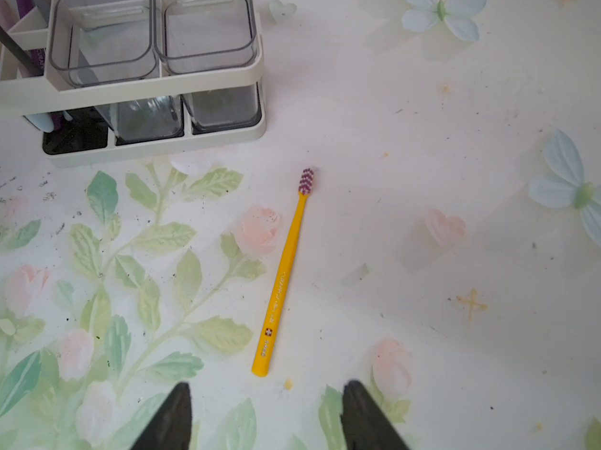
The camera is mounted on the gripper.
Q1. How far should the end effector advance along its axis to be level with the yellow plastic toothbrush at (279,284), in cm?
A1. It's 16.8 cm.

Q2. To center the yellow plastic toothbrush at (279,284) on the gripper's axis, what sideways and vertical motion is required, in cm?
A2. The sideways and vertical offset from the gripper's axis to the yellow plastic toothbrush at (279,284) is 1.0 cm right and 9.6 cm down.

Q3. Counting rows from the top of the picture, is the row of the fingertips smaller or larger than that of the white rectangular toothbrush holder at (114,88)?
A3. The row number is larger for the fingertips.

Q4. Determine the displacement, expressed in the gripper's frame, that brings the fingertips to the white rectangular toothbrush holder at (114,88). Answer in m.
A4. It's 0.119 m left, 0.057 m up and 0.197 m forward.

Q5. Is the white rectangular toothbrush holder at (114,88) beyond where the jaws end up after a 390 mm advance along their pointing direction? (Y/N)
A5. N

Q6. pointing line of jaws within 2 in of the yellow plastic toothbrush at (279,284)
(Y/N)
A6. N

